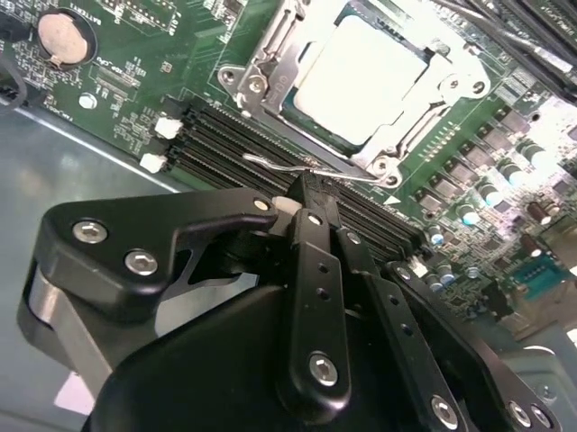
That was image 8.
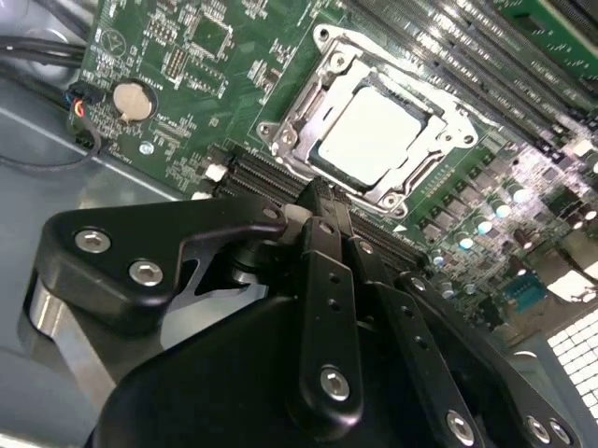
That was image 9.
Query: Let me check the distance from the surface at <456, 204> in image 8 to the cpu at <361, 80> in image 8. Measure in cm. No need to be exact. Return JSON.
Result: {"value_cm": 9}
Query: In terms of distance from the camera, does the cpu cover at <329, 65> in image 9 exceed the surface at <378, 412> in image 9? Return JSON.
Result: {"value": true}
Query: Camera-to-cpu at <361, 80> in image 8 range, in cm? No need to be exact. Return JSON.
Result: {"value_cm": 15}
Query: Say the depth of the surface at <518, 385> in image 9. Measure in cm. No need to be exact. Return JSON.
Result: {"value_cm": 9}
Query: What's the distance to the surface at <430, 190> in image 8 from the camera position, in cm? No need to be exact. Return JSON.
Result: {"value_cm": 18}
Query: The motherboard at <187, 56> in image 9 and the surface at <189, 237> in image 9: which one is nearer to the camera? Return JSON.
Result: {"value": "surface at <189, 237> in image 9"}
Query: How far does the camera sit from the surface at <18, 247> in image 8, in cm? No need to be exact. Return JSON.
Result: {"value_cm": 24}
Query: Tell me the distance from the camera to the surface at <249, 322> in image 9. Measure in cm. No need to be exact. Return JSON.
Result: {"value_cm": 8}
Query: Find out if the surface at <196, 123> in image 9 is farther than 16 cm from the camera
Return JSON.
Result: {"value": true}
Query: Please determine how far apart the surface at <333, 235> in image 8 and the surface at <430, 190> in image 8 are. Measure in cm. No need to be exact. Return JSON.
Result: {"value_cm": 8}
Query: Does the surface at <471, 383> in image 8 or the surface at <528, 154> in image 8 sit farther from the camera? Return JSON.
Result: {"value": "surface at <528, 154> in image 8"}
